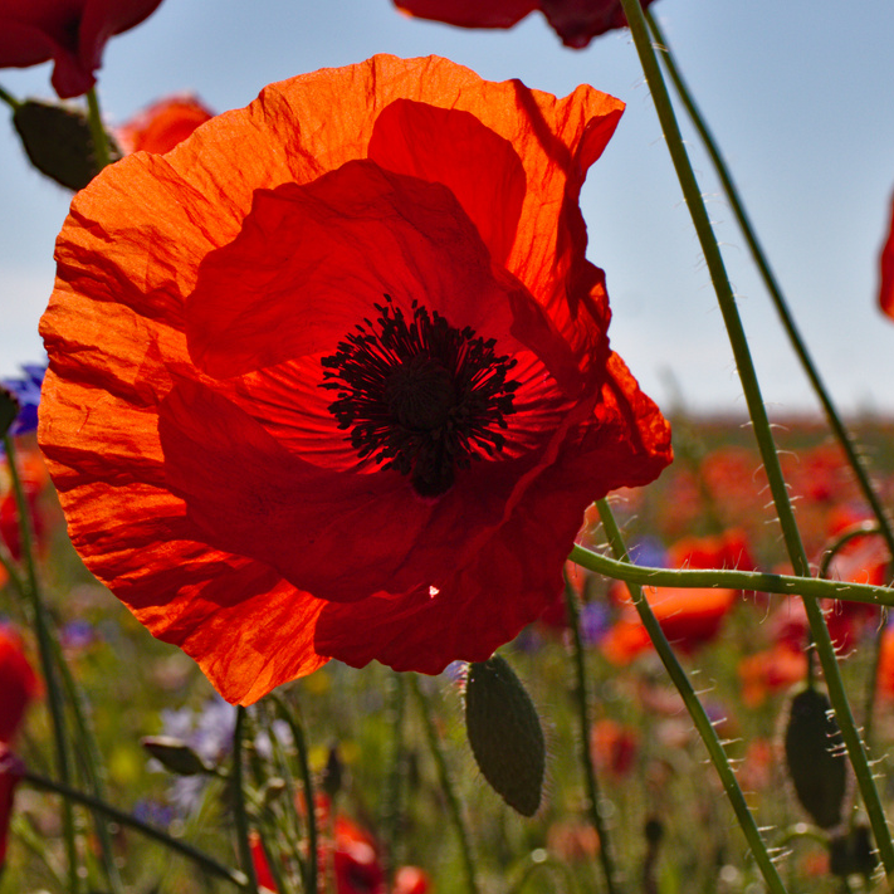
Measured across, the black poppy center comes to 2 centimetres.
